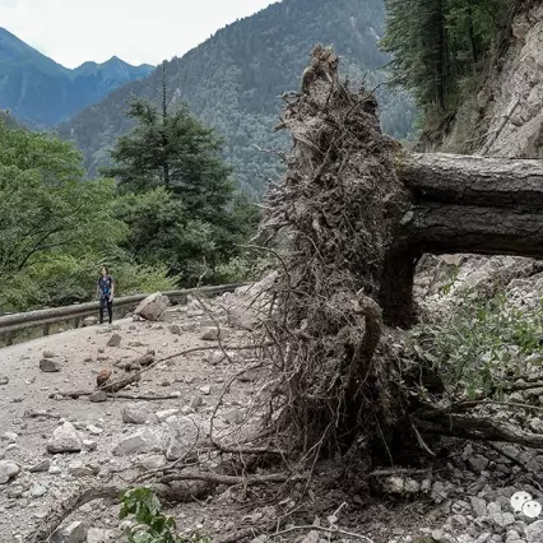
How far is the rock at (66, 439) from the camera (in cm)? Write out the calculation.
Edges: (45, 446), (82, 446)
Actual size ≈ 34.1 cm
Apparent size = 82 − 45 = 37 px
Focal length ≈ 570 px
Distance = focal length × actual size ÷ apparent size = 570 × 34.1 ÷ 37 = 525.3 cm
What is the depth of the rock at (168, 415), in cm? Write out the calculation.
Edges: (156, 417), (179, 411)
Actual size ≈ 26.0 cm
Apparent size = √((179 − 156)² + (417 − 411)²) = 24 px
Distance = focal length × actual size ÷ apparent size = 570 × 26.0 ÷ 24 = 617.5 cm
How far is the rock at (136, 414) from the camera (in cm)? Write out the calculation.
Edges: (121, 414), (154, 414)
Actual size ≈ 35.9 cm
Apparent size = 154 − 121 = 33 px
Distance = focal length × actual size ÷ apparent size = 570 × 35.9 ÷ 33 = 620.1 cm
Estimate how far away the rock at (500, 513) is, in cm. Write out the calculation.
Edges: (487, 504), (511, 524)
Actual size ≈ 18.3 cm
Apparent size = √((511 − 487)² + (524 − 504)²) = 31 px
Distance = focal length × actual size ÷ apparent size = 570 × 18.3 ÷ 31 = 336.5 cm
